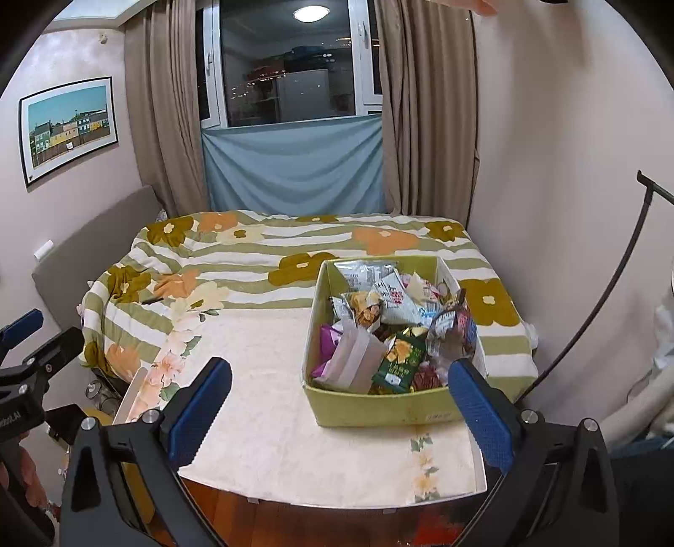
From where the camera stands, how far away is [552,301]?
0.70m

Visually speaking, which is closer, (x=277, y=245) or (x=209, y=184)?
(x=277, y=245)

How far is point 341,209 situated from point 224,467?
62.10 inches

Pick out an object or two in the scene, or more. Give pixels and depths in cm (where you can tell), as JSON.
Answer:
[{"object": "purple wrapper", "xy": [330, 343]}, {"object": "dark window", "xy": [291, 63]}, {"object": "blue cloth", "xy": [295, 164], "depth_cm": 149.3}, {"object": "chip packet", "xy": [364, 309], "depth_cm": 39.1}, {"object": "pale pink striped paper bag", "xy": [353, 362], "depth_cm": 32.6}, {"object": "cream floral tablecloth", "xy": [269, 404], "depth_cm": 39.7}]

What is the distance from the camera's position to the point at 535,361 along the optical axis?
29.46 inches

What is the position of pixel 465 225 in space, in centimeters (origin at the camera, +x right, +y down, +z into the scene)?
(81.3, -39.0, 145.4)

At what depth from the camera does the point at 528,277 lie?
0.86 m

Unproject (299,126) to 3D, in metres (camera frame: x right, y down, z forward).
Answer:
(-0.221, -0.986, 1.347)

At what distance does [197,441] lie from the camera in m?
0.07

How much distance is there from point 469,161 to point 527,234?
2.091 ft

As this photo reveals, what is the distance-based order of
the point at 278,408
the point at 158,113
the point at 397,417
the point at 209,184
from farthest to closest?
the point at 209,184 > the point at 158,113 > the point at 278,408 > the point at 397,417

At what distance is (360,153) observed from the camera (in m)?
1.43

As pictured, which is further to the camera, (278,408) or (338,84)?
(338,84)

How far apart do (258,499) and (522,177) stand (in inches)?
52.53

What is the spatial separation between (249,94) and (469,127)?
4.452 feet

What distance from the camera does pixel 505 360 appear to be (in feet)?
2.03

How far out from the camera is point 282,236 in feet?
4.02

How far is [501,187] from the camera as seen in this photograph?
1031mm
